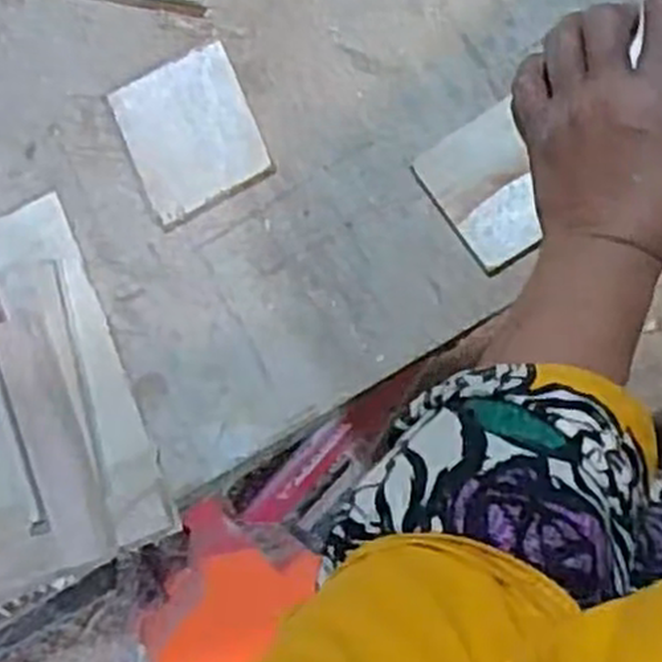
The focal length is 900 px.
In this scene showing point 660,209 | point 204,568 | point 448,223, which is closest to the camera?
point 660,209

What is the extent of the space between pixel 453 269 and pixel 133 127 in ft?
0.660

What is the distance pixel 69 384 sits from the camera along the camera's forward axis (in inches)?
20.67

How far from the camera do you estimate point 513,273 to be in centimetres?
48.4

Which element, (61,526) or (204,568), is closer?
(61,526)

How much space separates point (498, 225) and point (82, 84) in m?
0.255

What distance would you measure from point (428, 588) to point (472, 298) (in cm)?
22.9

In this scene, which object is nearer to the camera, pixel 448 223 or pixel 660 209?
pixel 660 209

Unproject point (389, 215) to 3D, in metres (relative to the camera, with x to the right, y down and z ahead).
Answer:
(0.033, -0.064, 0.494)

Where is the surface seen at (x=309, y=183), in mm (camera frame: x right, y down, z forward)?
(-12, -84, 504)

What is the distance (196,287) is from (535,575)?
0.281m

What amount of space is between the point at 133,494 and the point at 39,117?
0.224 metres

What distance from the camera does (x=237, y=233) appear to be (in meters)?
0.512

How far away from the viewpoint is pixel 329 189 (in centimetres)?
50.1

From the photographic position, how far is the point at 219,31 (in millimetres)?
507

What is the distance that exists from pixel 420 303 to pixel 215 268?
0.118 metres

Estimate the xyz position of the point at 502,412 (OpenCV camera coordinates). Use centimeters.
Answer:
(6.8, 3.1, 35.9)

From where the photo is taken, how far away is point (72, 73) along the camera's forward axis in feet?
1.718

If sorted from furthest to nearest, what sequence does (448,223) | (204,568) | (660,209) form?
(204,568)
(448,223)
(660,209)

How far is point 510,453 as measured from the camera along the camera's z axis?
33.8 centimetres

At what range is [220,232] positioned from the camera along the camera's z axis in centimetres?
51.4

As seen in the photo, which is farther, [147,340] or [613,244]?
[147,340]

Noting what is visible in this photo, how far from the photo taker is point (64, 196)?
0.534m
